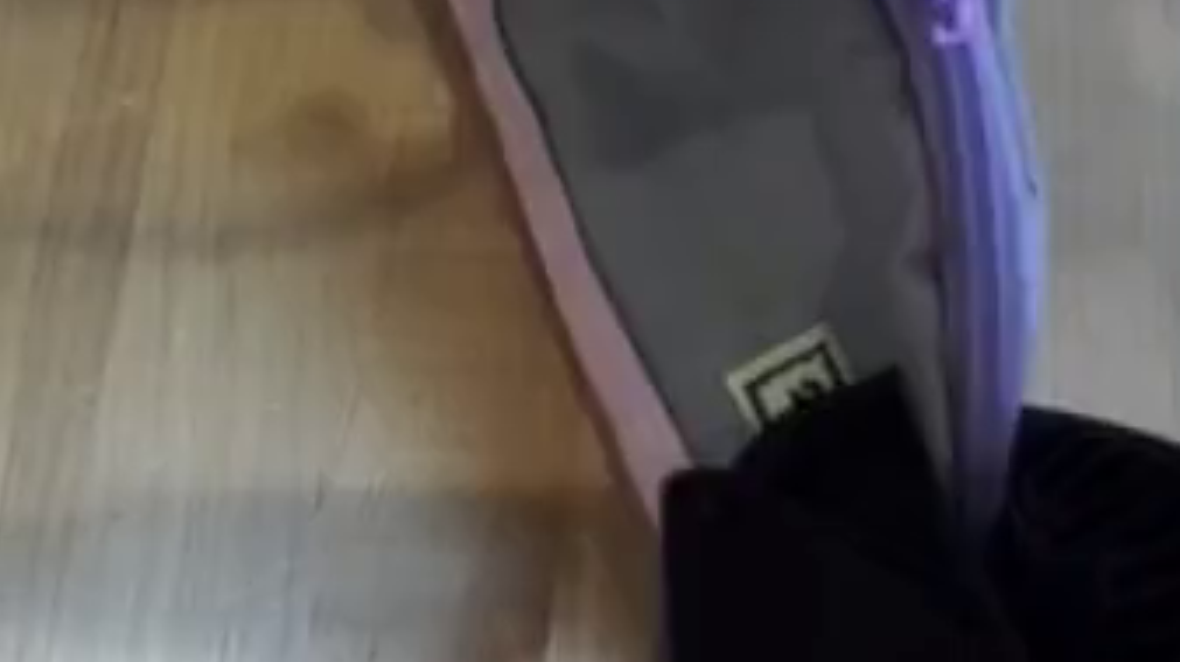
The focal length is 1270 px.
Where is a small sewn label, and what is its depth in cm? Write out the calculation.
Pixel: (803, 355)
Endpoints: (739, 402), (840, 352)
Apparent size = sqrt((840 - 739)^2 + (402 - 352)^2) = 113 px
Real size ≈ 1.8 cm
Depth = focal length * real size / apparent size = 1270 * 1.8 / 113 = 20.2 cm
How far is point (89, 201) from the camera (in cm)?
25.4
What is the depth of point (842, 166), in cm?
19.2
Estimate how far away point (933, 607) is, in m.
0.144
